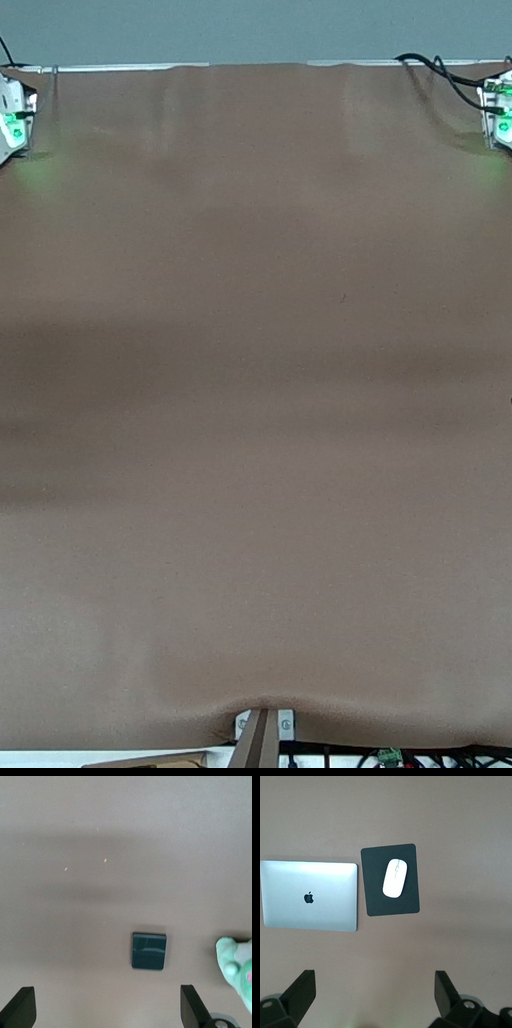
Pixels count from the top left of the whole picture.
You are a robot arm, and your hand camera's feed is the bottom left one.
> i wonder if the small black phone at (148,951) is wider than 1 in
Yes.
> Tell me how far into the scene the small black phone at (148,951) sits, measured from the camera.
52.6 cm.
